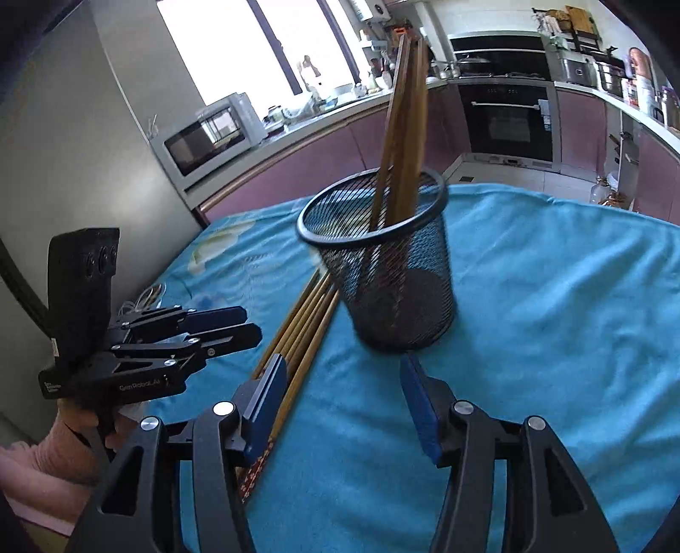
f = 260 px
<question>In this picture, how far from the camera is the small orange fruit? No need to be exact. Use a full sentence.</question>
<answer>I can't tell, because I don't see any small orange fruit.</answer>
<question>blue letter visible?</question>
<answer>no</answer>
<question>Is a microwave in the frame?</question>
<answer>yes</answer>
